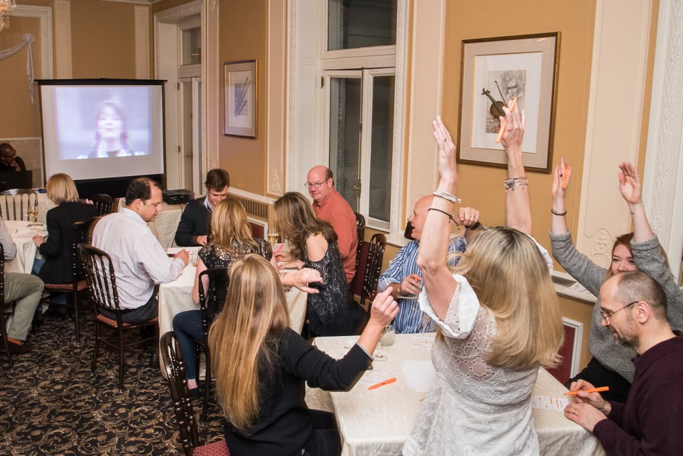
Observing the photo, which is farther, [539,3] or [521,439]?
[539,3]

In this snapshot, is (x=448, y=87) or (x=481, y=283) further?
(x=448, y=87)

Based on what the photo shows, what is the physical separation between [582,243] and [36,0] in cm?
829

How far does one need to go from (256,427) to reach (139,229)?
2.23 metres

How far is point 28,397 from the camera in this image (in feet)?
13.3

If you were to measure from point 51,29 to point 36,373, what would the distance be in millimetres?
6265

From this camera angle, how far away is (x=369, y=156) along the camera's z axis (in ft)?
18.6

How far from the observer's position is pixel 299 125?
6.12 meters

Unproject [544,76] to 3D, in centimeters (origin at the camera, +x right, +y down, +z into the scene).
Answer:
(116, -86, 368)

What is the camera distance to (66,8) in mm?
9039

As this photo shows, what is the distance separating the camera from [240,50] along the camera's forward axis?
6.95m

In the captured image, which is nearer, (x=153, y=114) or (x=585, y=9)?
(x=585, y=9)

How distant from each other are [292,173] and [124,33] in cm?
490

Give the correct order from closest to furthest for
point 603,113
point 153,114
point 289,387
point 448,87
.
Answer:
point 289,387, point 603,113, point 448,87, point 153,114

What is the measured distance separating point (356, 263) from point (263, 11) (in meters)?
3.07

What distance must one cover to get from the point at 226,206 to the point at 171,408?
128cm

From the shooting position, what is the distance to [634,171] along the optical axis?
2609mm

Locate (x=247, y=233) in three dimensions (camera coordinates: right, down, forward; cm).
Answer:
(-55, 3, 379)

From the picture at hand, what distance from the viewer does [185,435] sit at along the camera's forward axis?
2248mm

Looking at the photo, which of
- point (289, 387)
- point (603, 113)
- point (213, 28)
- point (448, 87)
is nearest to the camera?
point (289, 387)

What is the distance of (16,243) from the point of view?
16.6 feet

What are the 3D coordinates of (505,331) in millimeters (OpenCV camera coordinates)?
(446, 281, 1753)

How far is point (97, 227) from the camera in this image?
4281 millimetres
